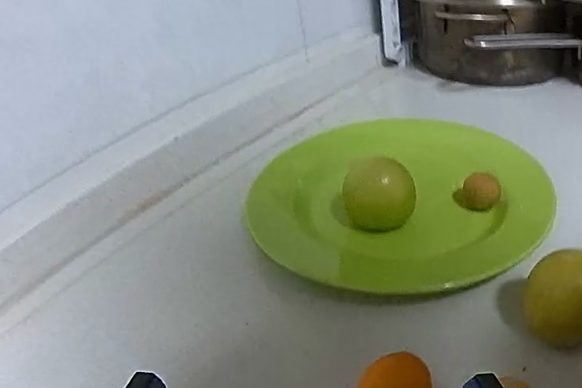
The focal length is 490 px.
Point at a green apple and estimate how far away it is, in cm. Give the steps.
Pixel: (376, 192)
Endpoints: (340, 189), (416, 200)
Apparent span = √((416 - 340)² + (200 - 189)²) = 77 px
Actual span ≈ 5.1 cm
Distance from the camera = focal length · actual span / apparent span = 490 · 5.1 / 77 = 32.5 cm
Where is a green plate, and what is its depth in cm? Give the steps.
Pixel: (287, 221)
Endpoints: (245, 208), (556, 208)
Apparent span = 556 - 245 = 311 px
Actual span ≈ 21.6 cm
Distance from the camera = focal length · actual span / apparent span = 490 · 21.6 / 311 = 34.0 cm
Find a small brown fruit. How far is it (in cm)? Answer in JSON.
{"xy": [479, 192], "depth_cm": 32.0}
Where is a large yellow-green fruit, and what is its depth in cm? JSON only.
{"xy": [568, 296], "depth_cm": 21.5}
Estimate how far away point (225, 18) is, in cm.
42.0
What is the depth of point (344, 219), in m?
0.343
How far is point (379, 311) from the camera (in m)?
0.280
